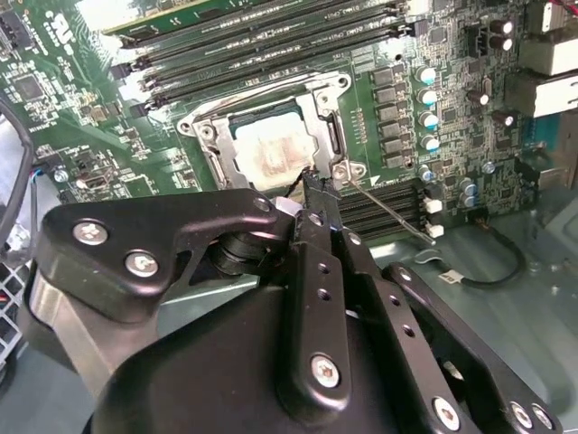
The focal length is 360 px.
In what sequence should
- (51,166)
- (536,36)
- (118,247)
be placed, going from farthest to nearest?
(51,166) > (536,36) > (118,247)

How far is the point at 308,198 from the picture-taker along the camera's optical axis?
0.141 metres

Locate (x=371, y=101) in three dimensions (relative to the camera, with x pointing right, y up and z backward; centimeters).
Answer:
(4.8, 6.5, -20.5)

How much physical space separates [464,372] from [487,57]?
175 millimetres

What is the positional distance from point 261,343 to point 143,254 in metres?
0.029

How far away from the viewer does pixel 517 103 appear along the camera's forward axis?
0.196 m

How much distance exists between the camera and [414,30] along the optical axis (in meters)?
0.170

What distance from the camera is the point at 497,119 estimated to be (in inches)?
8.20

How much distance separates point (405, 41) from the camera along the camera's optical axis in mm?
189

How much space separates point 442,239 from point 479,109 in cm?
8.9

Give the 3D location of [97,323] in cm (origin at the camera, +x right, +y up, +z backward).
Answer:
(-3.5, -2.0, -6.5)

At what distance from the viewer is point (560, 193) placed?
216mm

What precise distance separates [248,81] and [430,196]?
0.417 ft

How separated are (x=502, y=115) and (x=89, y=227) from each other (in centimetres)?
21.8

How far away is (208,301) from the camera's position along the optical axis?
26.2 cm

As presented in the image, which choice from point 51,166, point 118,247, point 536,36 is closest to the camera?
point 118,247

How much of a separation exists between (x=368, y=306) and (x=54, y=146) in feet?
0.695

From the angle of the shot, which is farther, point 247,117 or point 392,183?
point 392,183

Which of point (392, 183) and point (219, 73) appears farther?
point (392, 183)

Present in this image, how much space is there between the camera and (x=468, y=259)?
0.228 m

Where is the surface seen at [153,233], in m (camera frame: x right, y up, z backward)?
(-0.029, -0.004, -0.078)

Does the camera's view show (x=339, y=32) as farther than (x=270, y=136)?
No

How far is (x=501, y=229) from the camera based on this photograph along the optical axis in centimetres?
23.9
